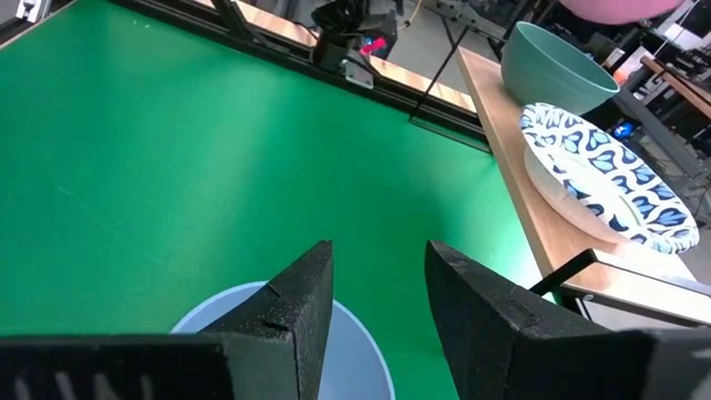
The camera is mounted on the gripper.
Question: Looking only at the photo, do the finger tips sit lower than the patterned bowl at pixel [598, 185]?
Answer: yes

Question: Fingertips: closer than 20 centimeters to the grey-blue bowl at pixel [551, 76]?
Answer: no

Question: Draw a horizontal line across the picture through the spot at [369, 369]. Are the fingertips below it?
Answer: no

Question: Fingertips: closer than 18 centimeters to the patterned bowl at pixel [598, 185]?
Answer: no

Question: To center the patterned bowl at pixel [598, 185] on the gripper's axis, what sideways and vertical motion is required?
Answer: 24.2 centimeters to the right, 6.1 centimeters down

